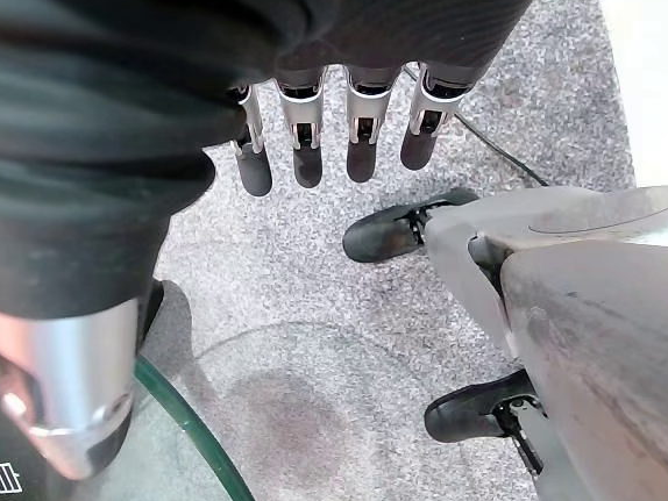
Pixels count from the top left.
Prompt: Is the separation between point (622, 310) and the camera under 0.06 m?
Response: Nope

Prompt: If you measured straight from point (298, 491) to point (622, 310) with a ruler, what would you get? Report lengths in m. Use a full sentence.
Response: The distance of point (298, 491) from point (622, 310) is about 0.683 m.

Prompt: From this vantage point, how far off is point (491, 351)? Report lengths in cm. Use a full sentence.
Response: Measured from the camera, point (491, 351) is 56.2 cm away.

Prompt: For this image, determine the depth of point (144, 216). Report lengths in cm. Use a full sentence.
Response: The range from the camera to point (144, 216) is 5.0 cm.

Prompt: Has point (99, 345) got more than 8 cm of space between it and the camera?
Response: Nope

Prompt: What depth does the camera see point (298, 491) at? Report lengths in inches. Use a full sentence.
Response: Looking through the camera, point (298, 491) is about 25.2 in away.

